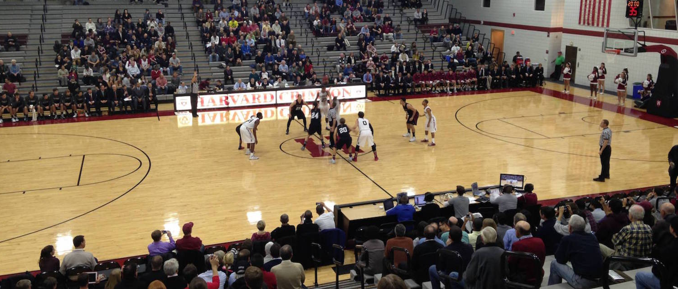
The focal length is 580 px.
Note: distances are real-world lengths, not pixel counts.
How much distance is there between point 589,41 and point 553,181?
17.3 metres

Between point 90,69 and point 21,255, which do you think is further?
point 90,69

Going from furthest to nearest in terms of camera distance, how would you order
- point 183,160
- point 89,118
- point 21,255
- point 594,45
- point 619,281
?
point 594,45
point 89,118
point 183,160
point 21,255
point 619,281

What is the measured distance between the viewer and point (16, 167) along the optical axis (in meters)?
16.1

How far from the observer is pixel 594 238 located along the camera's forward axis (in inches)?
268

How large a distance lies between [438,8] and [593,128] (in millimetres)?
21333

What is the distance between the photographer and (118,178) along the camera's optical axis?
15.1 m

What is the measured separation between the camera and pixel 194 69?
28385 millimetres

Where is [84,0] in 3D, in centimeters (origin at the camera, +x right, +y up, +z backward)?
(-1366, 776, -3124)

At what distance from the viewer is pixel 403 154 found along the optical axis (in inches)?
679

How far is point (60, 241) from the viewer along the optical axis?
11.3 m

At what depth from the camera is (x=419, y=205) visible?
11.2m

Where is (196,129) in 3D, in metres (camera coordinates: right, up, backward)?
(-5.08, 0.52, -20.65)

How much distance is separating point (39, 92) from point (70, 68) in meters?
1.63

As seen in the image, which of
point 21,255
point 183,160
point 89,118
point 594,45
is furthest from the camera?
point 594,45

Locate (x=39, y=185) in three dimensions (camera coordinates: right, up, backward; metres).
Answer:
(-7.51, -1.04, -14.55)

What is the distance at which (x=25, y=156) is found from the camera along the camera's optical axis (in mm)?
17165

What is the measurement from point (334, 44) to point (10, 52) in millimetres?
15848

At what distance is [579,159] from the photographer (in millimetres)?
16568

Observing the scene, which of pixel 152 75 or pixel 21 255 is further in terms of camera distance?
pixel 152 75

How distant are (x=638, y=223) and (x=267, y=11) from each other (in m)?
27.6

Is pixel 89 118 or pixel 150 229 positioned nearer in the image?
pixel 150 229

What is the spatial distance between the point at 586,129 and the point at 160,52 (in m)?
18.8
